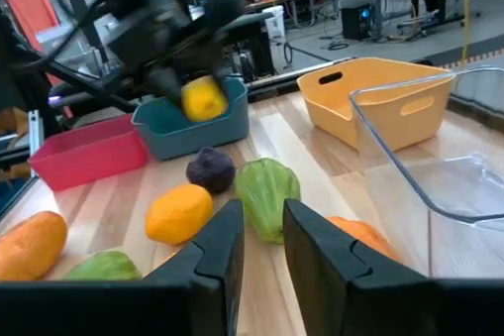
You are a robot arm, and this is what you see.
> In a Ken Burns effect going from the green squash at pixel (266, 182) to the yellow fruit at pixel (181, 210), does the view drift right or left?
left
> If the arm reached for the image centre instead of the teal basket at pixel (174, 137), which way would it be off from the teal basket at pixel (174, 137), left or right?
right
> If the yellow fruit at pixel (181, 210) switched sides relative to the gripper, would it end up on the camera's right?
yes
